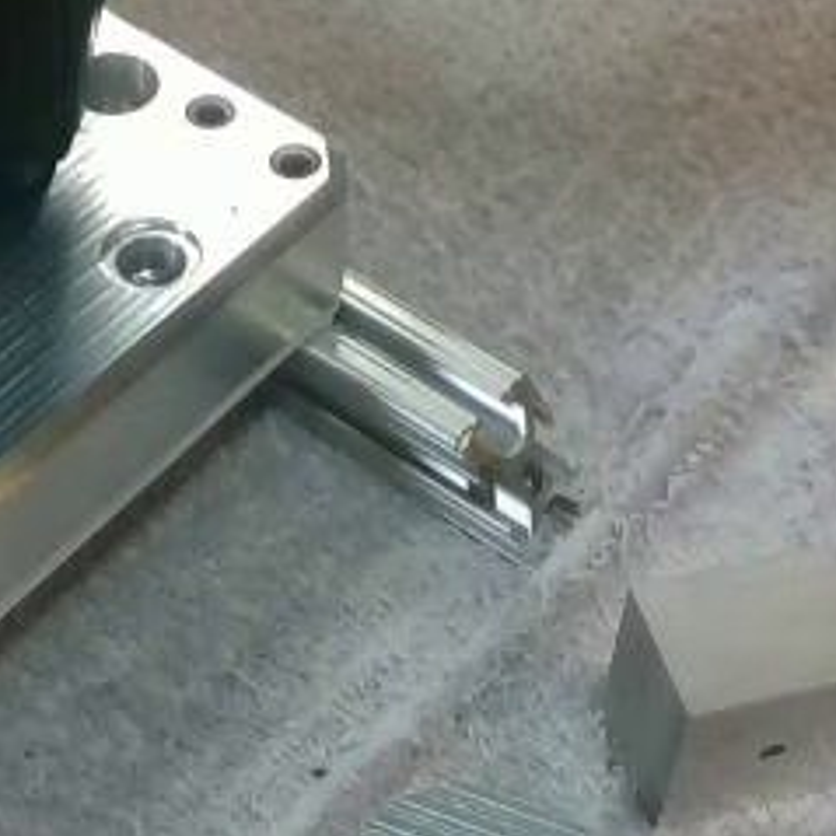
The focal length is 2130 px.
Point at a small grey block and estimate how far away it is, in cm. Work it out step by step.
Location: (753, 669)
Edge pixels: (722, 568), (773, 796)
Apparent size = √((773 - 722)² + (796 - 568)²) = 234 px
Actual size ≈ 4.3 cm
Depth = focal length · actual size / apparent size = 2130 · 4.3 / 234 = 39.1 cm
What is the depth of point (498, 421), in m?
0.417
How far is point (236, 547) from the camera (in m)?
0.423
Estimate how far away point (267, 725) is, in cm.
40.0
